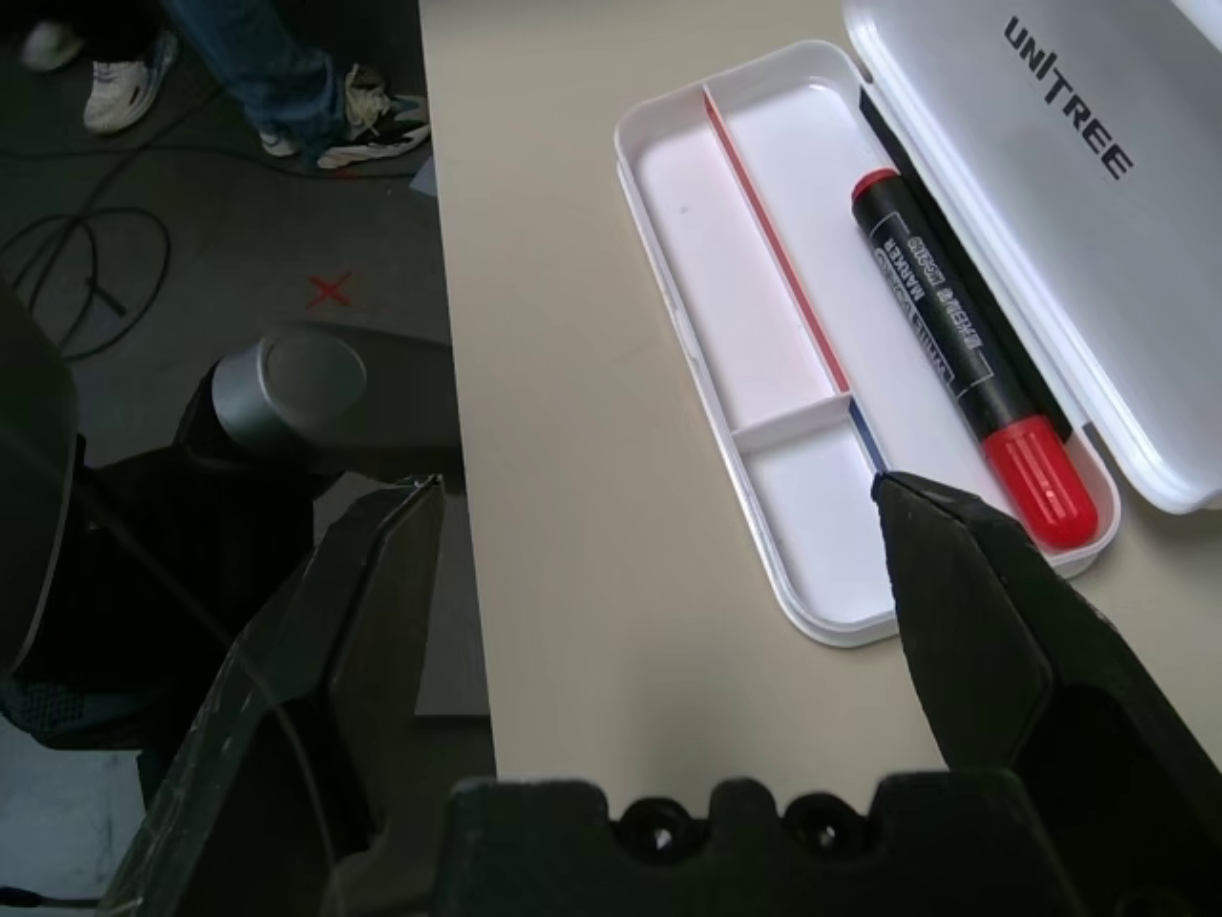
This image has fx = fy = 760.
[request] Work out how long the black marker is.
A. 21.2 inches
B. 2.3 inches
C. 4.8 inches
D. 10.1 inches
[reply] C
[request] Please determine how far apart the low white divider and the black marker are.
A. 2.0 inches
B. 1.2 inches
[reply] A
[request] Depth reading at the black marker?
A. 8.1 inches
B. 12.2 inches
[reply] A
